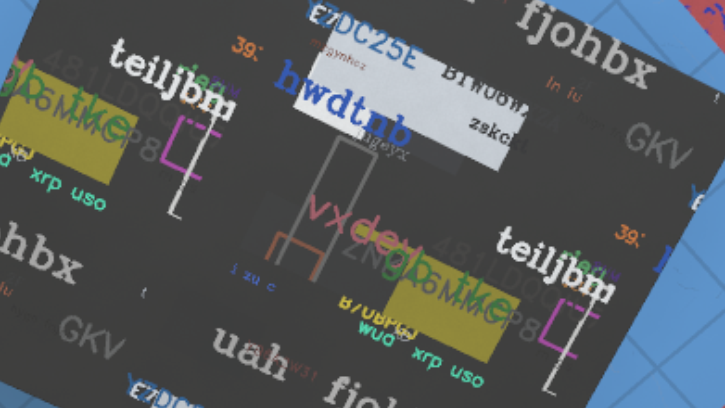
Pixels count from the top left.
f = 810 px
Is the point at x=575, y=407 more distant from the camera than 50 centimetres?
no
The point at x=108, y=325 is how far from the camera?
~27.4 centimetres
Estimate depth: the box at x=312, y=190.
~26.9 centimetres
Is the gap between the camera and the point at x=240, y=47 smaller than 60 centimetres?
yes
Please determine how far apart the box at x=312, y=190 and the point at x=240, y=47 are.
~5.3 centimetres
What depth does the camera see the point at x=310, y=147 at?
~26.6 centimetres
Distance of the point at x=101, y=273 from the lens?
~27.0 centimetres
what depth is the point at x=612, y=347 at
~28.5 centimetres
